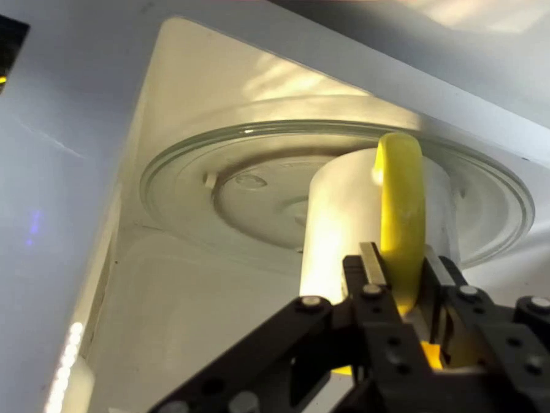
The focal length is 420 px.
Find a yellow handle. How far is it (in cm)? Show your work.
Location: (399, 152)
Edge pixels: (395, 132), (408, 310)
Size in the image = √((408 − 395)² + (310 − 132)²) = 178 px
Physical size ≈ 7.2 cm
Depth = focal length × physical size ÷ size in the image = 420 × 7.2 ÷ 178 = 17.0 cm
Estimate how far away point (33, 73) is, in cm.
12.9
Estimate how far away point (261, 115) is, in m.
0.208
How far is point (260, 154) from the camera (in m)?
0.240
